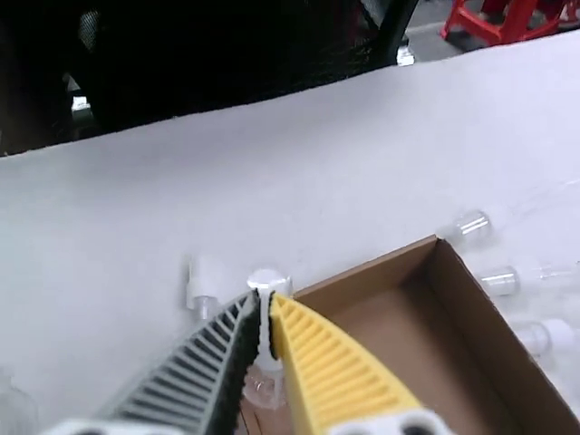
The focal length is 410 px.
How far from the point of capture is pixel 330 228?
13.22 inches

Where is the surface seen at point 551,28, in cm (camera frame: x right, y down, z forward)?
(90.0, -65.7, 140.7)

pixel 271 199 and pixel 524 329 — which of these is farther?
pixel 271 199

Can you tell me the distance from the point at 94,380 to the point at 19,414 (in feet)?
0.16

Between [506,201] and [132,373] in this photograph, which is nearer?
[132,373]

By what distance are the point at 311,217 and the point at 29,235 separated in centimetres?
23.2

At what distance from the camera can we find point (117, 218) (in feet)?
1.13

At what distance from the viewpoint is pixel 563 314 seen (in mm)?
293

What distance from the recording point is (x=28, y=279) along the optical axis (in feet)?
1.04

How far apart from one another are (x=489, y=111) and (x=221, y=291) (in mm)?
312

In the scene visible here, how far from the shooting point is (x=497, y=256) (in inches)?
12.53

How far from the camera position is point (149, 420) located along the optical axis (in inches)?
3.09

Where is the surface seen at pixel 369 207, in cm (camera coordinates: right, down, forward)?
(6.7, -1.0, 34.7)

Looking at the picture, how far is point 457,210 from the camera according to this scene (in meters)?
0.34

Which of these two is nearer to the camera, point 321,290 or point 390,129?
point 321,290

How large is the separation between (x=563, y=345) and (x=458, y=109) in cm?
23.5

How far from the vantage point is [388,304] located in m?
0.29

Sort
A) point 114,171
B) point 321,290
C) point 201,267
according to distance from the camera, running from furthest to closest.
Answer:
point 114,171 → point 201,267 → point 321,290

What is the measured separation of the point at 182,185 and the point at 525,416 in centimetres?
30.2

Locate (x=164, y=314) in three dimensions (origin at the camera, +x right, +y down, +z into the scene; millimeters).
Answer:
(-92, 70, 299)

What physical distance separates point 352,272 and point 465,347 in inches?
3.97

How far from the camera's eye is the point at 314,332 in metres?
0.11

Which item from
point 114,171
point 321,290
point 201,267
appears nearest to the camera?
point 321,290
